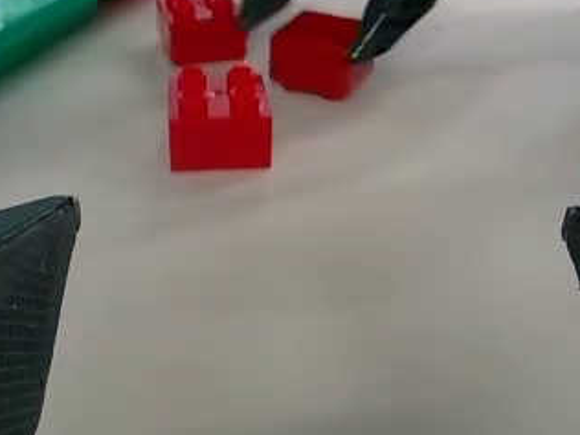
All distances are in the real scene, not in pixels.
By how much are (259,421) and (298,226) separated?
7.0cm

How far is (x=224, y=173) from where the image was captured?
0.747 feet

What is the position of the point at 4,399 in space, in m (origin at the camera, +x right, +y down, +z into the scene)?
(-0.029, 0.019, 0.074)

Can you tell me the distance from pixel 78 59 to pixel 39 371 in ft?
0.77

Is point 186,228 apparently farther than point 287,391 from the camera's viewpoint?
Yes

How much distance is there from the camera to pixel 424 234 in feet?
0.68

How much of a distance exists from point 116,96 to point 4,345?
20.8 cm

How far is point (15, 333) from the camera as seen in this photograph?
77 millimetres

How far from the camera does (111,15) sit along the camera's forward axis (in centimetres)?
33.8

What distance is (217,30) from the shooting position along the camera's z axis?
0.28 meters

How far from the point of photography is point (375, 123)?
257 mm

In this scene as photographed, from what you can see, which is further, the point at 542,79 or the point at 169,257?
the point at 542,79

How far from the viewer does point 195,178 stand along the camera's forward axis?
22.5 cm

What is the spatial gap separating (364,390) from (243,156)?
0.10 m

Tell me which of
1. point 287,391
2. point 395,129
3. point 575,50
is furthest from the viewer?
point 575,50

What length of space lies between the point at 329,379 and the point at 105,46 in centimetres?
20.4

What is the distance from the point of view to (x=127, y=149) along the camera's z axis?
0.780 ft

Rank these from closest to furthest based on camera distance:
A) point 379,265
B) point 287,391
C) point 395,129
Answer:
1. point 287,391
2. point 379,265
3. point 395,129

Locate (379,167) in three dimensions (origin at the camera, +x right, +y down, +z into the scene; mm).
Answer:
(28, -16, 234)

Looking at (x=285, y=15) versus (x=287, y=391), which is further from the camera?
(x=285, y=15)

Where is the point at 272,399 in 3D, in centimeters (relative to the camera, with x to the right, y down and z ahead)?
(-0.4, 3.8, 15.4)

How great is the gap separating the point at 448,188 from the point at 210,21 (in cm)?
12.0

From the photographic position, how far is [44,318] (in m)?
0.09
